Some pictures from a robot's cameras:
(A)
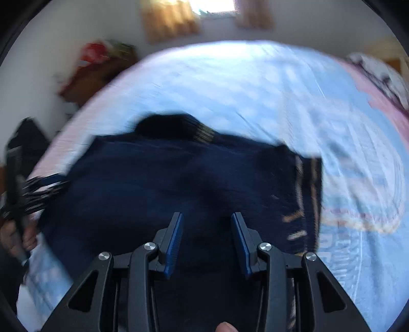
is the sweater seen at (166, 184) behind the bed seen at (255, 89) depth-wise no
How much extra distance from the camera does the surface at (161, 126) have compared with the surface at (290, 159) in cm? around 7.5 cm
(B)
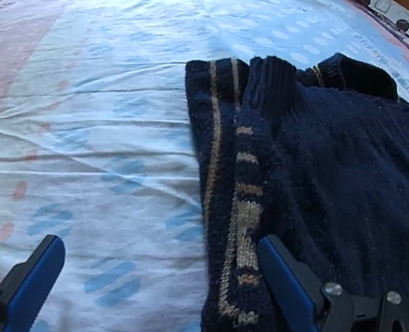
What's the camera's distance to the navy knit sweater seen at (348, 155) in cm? around 17.1 cm
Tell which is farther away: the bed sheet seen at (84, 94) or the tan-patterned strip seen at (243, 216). the bed sheet
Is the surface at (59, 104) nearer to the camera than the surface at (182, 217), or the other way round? the surface at (182, 217)
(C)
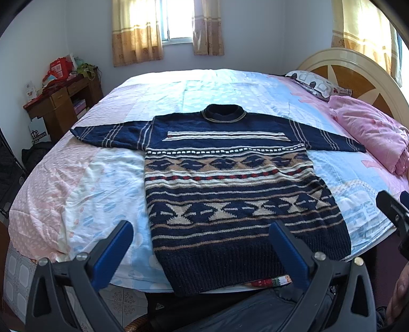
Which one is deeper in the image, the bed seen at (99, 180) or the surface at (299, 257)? the bed seen at (99, 180)
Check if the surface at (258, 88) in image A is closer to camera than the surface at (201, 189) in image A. no
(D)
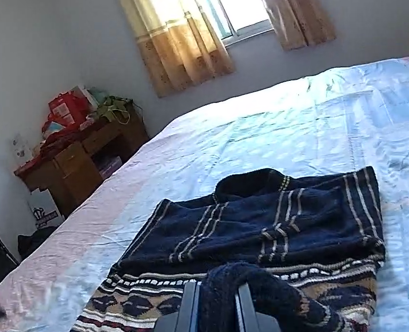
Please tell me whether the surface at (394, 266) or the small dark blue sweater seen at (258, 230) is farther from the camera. the small dark blue sweater seen at (258, 230)
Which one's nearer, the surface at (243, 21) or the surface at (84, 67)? the surface at (243, 21)
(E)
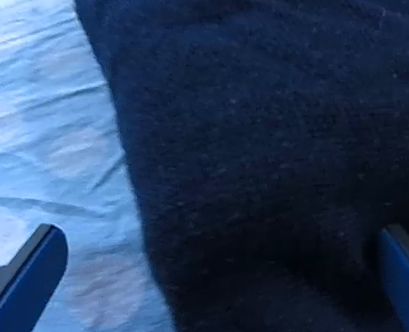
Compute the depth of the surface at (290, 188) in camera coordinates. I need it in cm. around 9.9 cm
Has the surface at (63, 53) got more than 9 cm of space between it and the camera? yes
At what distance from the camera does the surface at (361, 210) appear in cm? around 10.5 cm
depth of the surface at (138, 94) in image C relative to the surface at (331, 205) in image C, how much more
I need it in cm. around 57.4 cm
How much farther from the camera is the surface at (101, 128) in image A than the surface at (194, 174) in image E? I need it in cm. 26.7 cm
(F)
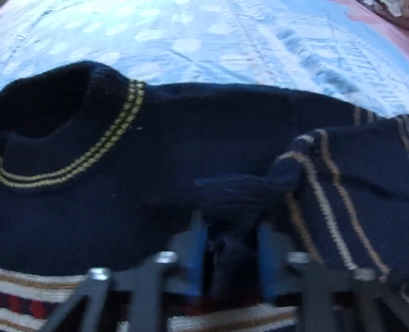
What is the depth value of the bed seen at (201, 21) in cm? around 24.6 cm
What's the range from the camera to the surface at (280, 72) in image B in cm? around 18.6 cm
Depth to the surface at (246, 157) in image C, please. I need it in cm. around 40.2 cm
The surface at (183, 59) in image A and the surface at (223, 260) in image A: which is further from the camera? the surface at (183, 59) in image A
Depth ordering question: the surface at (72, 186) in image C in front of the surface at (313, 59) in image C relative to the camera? yes
